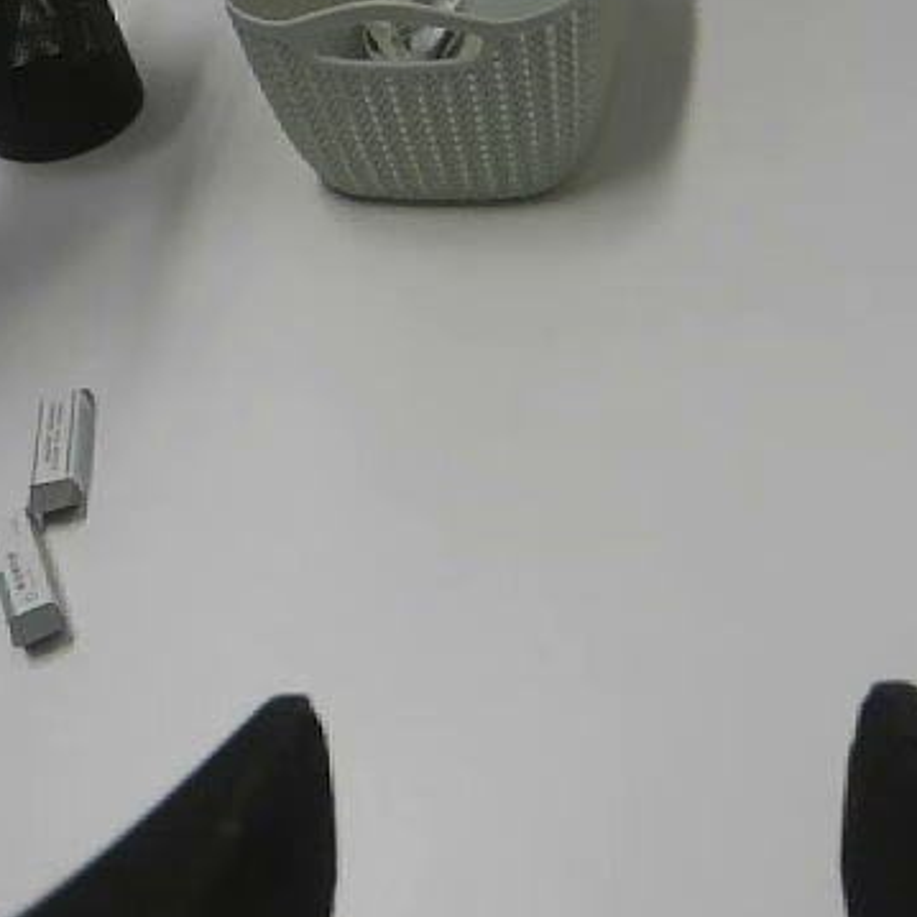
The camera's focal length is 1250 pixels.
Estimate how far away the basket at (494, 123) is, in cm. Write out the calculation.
Physical size ≈ 13.9 cm
Opposite edges: (259, 80), (611, 80)
Size in pixels = 611 - 259 = 352 px
Distance from the camera = focal length * physical size / size in pixels = 1250 * 13.9 / 352 = 49.4 cm
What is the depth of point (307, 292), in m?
0.50
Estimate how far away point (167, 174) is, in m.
0.56
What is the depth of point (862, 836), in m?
0.12
